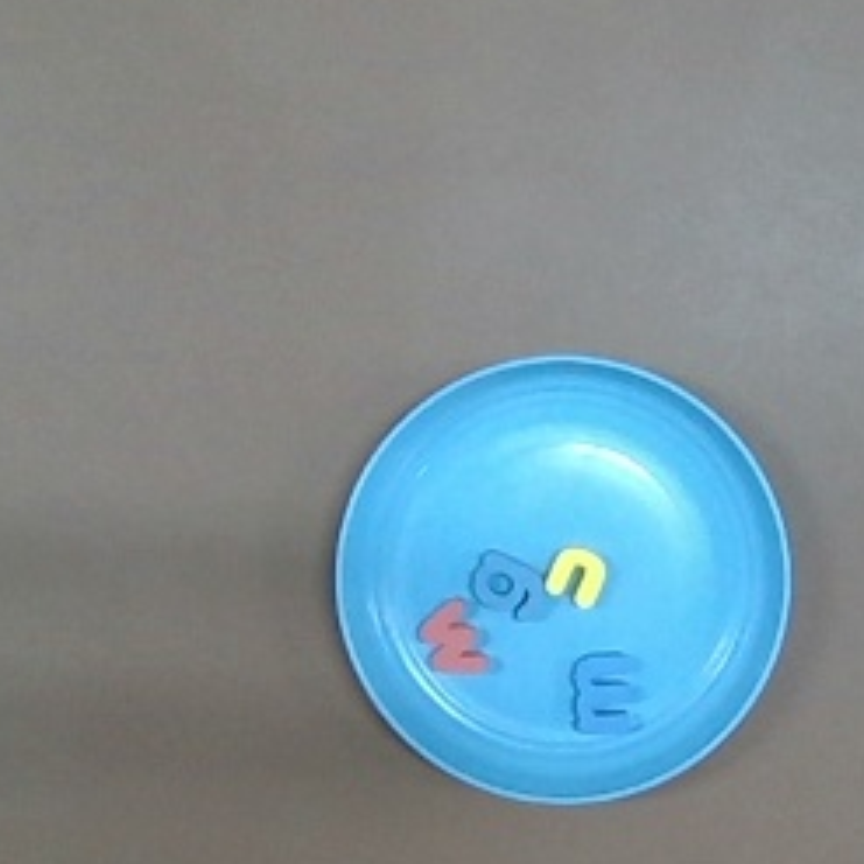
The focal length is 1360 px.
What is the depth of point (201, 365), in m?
0.605
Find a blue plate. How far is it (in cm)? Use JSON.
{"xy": [561, 578], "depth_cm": 60.7}
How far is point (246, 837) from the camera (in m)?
0.628
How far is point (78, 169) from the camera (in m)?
0.597
